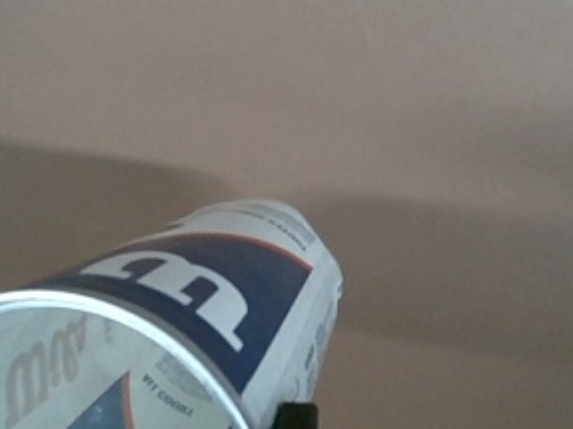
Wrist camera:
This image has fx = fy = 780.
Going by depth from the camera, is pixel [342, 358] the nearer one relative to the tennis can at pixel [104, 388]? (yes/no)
no
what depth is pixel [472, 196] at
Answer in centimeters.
40.4 cm
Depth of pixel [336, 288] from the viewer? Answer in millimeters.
269 mm
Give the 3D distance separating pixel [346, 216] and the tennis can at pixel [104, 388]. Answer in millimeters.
223 mm
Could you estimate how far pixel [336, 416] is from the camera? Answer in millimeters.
438 mm
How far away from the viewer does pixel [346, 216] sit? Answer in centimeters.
40.3 cm
